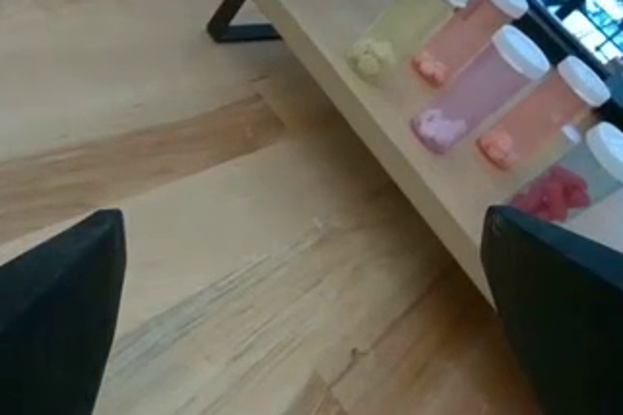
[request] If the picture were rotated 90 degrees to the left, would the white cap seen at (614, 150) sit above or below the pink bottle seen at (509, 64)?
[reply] Above.
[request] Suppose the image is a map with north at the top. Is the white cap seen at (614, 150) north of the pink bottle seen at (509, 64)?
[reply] No.
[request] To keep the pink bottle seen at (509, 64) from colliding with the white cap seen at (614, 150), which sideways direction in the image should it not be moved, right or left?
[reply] Right.
